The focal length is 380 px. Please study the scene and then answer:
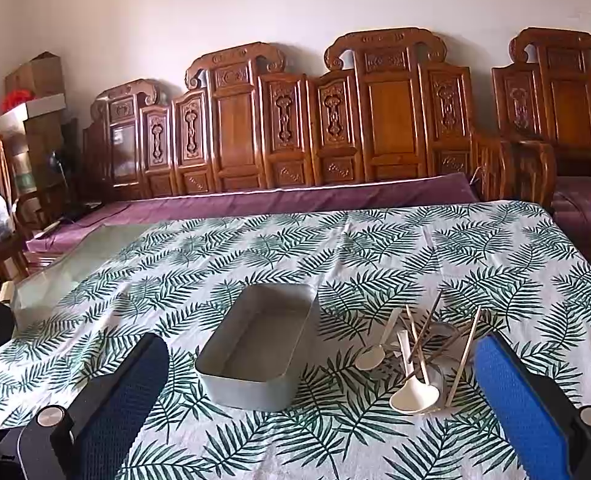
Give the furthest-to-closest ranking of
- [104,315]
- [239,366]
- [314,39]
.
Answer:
[314,39]
[104,315]
[239,366]

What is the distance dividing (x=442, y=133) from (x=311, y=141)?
1.831 feet

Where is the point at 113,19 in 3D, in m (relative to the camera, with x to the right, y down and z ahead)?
(-1.061, -1.233, 1.687)

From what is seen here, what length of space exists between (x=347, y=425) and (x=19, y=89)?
2.51m

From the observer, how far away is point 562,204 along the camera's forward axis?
96.6cm

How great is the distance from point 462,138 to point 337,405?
52.05 inches

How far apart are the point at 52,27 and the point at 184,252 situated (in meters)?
2.16

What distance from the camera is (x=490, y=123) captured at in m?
1.41

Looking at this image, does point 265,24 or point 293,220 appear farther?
point 265,24

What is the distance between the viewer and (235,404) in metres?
0.42

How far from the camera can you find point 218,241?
915 millimetres

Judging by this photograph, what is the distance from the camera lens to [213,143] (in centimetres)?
172.8

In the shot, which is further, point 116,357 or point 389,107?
point 389,107

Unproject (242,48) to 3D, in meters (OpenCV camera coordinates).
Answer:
(-0.256, -0.880, 1.566)

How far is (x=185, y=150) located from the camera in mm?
1782

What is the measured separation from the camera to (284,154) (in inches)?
64.49

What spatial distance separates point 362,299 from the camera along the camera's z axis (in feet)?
1.97

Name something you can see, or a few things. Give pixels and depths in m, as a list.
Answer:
- leaf-print tablecloth [337, 462]: 0.337 m
- carved wooden sofa [300, 127]: 1.590 m
